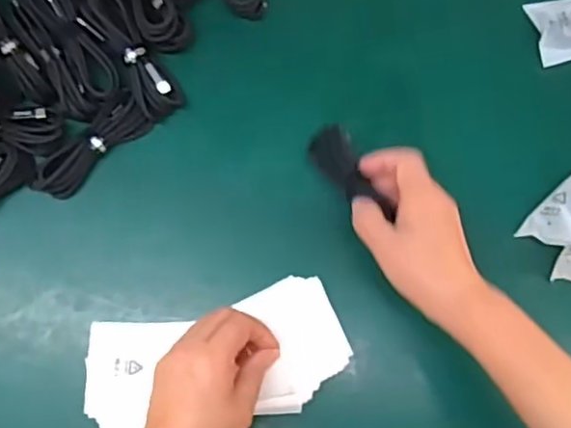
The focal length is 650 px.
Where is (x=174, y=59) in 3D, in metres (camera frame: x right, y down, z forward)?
(-0.093, -0.129, 0.547)

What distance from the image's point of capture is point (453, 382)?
51.1cm

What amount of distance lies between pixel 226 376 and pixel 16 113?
270 millimetres

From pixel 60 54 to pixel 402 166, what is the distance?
0.29 metres

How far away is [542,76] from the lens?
544 mm

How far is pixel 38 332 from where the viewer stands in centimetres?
51.3

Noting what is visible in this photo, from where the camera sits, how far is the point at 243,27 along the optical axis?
550mm

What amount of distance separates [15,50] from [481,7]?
1.257 feet

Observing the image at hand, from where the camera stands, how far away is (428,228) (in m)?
0.44

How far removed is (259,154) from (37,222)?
0.619 ft

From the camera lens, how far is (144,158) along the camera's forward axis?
0.54 metres

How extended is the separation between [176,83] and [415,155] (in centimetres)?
21.0

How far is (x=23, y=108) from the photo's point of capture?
0.52 metres

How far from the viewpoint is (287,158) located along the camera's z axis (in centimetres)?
53.7

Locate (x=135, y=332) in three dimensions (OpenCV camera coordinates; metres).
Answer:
(-0.117, 0.093, 0.502)

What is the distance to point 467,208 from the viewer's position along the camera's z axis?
0.53m

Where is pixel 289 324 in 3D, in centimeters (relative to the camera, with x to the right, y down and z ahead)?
(0.3, 8.8, 50.7)

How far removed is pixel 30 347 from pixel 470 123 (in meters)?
0.40
